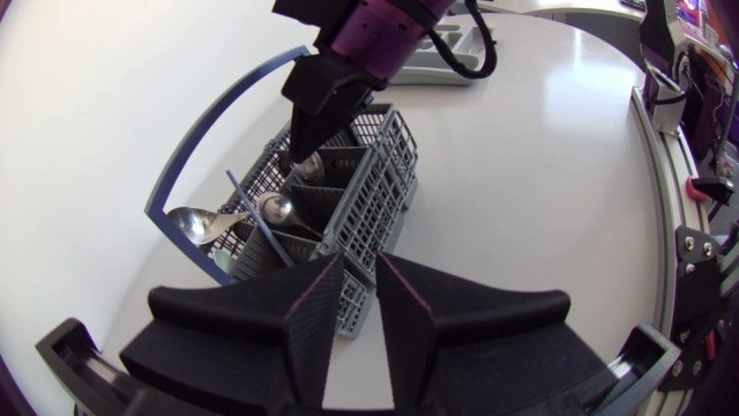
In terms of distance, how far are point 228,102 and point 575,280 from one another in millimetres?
334

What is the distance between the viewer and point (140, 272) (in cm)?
48.7

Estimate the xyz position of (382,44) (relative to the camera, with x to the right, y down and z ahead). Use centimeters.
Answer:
(1.5, -9.0, 14.6)

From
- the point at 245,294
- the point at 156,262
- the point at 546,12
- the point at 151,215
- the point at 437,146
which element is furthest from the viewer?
the point at 546,12

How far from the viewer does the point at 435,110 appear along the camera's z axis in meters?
0.42

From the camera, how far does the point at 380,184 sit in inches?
9.71

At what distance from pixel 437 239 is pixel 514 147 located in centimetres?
16.9

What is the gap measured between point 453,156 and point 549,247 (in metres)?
0.18

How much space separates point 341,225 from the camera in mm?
195

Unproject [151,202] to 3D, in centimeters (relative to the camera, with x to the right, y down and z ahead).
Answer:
(-13.2, 0.9, 12.9)

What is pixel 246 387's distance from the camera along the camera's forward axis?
30 millimetres

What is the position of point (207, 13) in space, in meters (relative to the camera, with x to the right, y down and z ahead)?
(-0.416, -0.481, 0.511)

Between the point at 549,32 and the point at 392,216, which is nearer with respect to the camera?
the point at 392,216

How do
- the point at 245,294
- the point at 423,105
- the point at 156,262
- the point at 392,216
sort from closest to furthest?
the point at 245,294
the point at 392,216
the point at 423,105
the point at 156,262

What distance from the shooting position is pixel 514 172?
0.28 meters

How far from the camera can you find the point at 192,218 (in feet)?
0.69

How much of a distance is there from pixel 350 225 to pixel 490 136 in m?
0.25

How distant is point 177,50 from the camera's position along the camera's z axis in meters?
0.48

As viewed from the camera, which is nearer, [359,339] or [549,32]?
[359,339]

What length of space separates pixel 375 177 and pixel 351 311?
0.13m

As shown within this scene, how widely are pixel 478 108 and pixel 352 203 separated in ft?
0.98

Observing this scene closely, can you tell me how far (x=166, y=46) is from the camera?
18.04 inches

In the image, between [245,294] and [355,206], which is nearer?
[245,294]
